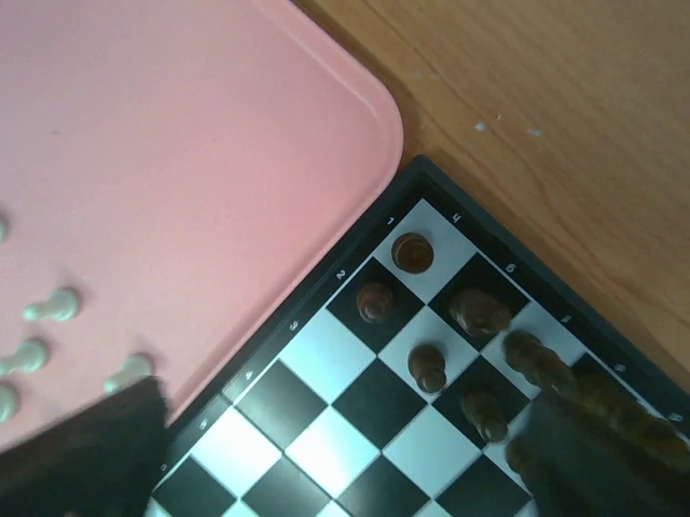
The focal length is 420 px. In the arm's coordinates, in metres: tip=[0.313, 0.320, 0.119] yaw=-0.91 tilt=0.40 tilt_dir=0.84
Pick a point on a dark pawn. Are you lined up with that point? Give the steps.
Dark pawn: at (425, 361)
Where the gripper would land: (367, 323)
Error right in the picture ≈ 0.024 m
Error up in the picture ≈ -0.013 m
Picture right, in the arm's axes = (cos(yaw), sin(yaw)) = (cos(-0.91), sin(-0.91)) = (0.614, -0.790)
Picture up, in the arm's axes = (-sin(yaw), cos(yaw)) = (0.790, 0.614)
Move = error right × picture right + error up × picture up = 0.024 × (0.614, -0.790) + (-0.013) × (0.790, 0.614) = (0.004, -0.027) m
New position = tip + move = (0.313, 0.320) + (0.004, -0.027) = (0.317, 0.293) m
Distance to move = √(0.004² + (-0.027)²) = 0.027 m
Lined up (within 0.02 m)? 0.027 ≥ 0.02, so no
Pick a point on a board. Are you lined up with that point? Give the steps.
Board: at (315, 424)
Where the gripper would land: (367, 323)
Error right in the picture ≈ -0.023 m
Error up in the picture ≈ -0.048 m
Picture right, in the arm's axes = (cos(yaw), sin(yaw)) = (cos(-0.91), sin(-0.91)) = (0.614, -0.790)
Picture up, in the arm's axes = (-sin(yaw), cos(yaw)) = (0.790, 0.614)
Move = error right × picture right + error up × picture up = -0.023 × (0.614, -0.790) + (-0.048) × (0.790, 0.614) = (-0.052, -0.011) m
New position = tip + move = (0.313, 0.320) + (-0.052, -0.011) = (0.261, 0.309) m
Distance to move = √((-0.052)² + (-0.011)²) = 0.053 m
Lined up (within 0.02 m)? 0.053 ≥ 0.02, so no
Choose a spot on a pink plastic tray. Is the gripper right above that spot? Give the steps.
Pink plastic tray: at (195, 145)
Where the gripper would land: (367, 323)
Error right in the picture ≈ -0.084 m
Error up in the picture ≈ 0.081 m
Picture right, in the arm's axes = (cos(yaw), sin(yaw)) = (cos(-0.91), sin(-0.91)) = (0.614, -0.790)
Picture up, in the arm's axes = (-sin(yaw), cos(yaw)) = (0.790, 0.614)
Move = error right × picture right + error up × picture up = -0.084 × (0.614, -0.790) + 0.081 × (0.790, 0.614) = (0.012, 0.116) m
New position = tip + move = (0.313, 0.320) + (0.012, 0.116) = (0.325, 0.436) m
Distance to move = √(0.012² + 0.116²) = 0.117 m
Lined up (within 0.02 m)? 0.117 ≥ 0.02, so no
